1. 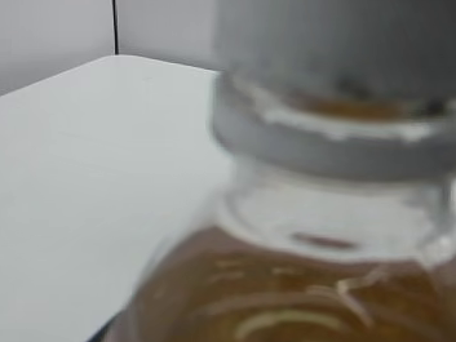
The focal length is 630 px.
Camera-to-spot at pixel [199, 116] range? about 0.607 metres
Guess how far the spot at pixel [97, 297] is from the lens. about 0.361 metres
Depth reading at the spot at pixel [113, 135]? about 0.562 metres
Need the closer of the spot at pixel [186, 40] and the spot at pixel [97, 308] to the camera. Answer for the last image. the spot at pixel [97, 308]
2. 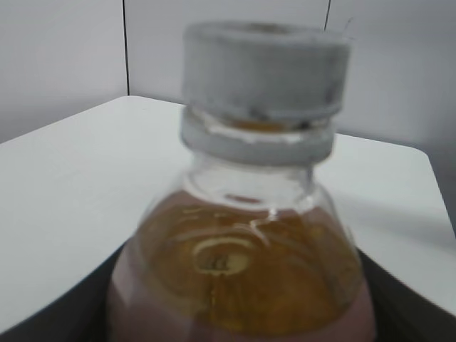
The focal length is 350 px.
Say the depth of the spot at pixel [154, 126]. about 0.610 metres
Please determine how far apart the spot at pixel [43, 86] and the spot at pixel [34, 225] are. about 0.328 metres
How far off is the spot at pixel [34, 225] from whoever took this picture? about 0.348 metres
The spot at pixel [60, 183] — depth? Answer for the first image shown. about 0.478 metres
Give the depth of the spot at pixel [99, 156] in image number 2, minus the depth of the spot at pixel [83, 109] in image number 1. -0.122 metres
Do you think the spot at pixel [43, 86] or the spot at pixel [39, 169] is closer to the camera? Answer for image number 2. the spot at pixel [39, 169]
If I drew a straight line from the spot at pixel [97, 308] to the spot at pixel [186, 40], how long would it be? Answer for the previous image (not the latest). about 0.454 metres
